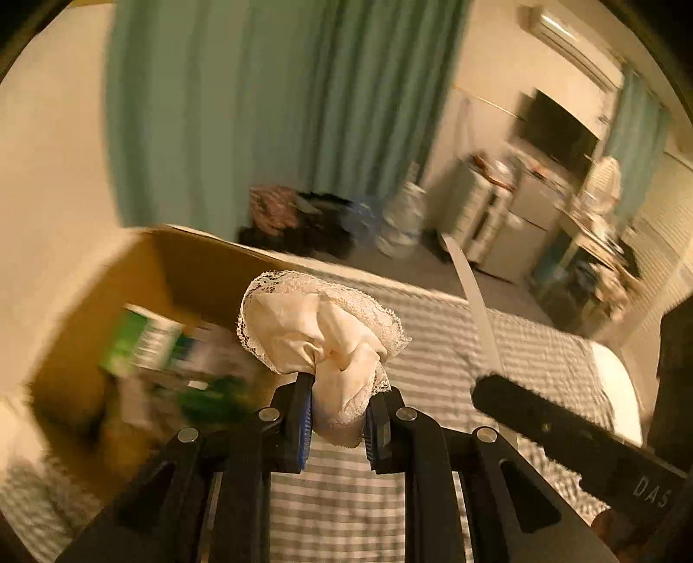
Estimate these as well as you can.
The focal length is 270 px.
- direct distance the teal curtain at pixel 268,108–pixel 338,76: 69 centimeters
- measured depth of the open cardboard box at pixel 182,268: 29 centimeters
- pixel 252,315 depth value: 11 centimeters
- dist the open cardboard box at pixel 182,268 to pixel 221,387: 15 centimeters
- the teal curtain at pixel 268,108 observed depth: 103 centimeters
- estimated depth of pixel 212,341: 27 centimeters
